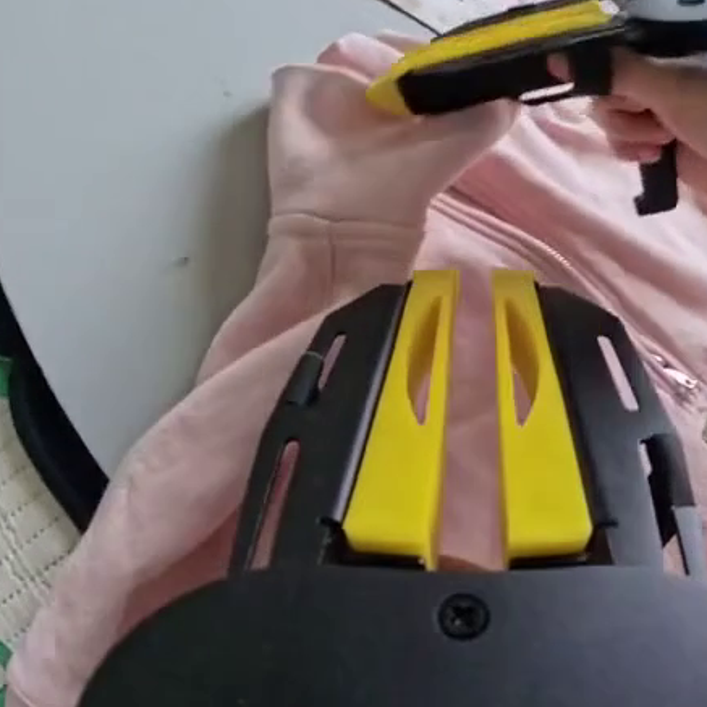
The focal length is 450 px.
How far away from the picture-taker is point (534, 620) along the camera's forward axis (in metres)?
0.050

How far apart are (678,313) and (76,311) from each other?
14.59 inches

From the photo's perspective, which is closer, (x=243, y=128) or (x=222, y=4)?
(x=243, y=128)

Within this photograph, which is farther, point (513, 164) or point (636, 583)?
point (513, 164)

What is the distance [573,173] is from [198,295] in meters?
0.284

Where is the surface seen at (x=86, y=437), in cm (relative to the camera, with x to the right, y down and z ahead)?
(-12.2, 4.2, 19.3)

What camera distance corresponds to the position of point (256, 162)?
0.287 metres

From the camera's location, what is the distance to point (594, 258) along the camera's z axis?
0.266m

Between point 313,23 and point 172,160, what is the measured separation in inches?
10.37

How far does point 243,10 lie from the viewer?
39.1 centimetres

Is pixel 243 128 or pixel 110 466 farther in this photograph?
pixel 243 128

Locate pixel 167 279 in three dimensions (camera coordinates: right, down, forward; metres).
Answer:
(-0.101, -0.035, 0.236)

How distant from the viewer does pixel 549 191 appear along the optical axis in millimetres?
279

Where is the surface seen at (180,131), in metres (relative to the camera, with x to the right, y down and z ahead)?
(-0.130, -0.146, 0.289)

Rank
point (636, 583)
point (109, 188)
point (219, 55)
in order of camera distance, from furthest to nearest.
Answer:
point (219, 55), point (109, 188), point (636, 583)

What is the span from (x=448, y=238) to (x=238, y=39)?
0.999 feet

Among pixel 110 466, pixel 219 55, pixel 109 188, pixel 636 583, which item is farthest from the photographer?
pixel 219 55

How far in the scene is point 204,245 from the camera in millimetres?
250

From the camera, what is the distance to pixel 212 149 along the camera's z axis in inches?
11.28

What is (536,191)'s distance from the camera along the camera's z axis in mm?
280

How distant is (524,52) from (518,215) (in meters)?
0.151

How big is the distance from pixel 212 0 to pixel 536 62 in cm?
43.5

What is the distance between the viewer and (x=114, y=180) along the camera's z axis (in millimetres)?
260
